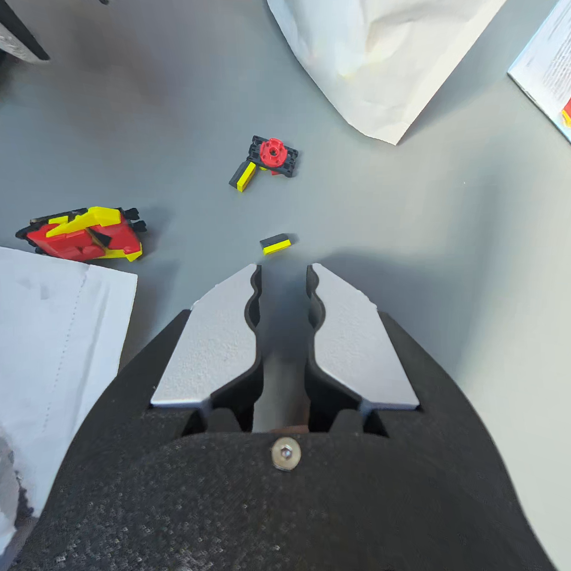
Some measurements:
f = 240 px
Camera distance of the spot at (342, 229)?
Along the camera's viewing axis, the spot at (342, 229) is 0.158 m out.
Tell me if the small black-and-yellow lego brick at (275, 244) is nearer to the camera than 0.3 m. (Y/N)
Y
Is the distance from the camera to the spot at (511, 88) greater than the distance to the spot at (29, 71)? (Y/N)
Y
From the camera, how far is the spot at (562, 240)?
In camera coordinates, the spot at (562, 240) has a depth of 0.189 m.
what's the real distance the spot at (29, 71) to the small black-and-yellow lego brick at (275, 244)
The small black-and-yellow lego brick at (275, 244) lies at a distance from the spot at (29, 71) of about 0.161 m.
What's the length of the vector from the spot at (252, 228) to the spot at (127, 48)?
The estimated distance from the spot at (127, 48) to the spot at (252, 228) is 0.124 m.
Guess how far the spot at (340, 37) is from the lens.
The camera sees the spot at (340, 37) at a depth of 0.124 m.
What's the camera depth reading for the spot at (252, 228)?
The spot at (252, 228) has a depth from the camera of 0.148 m.
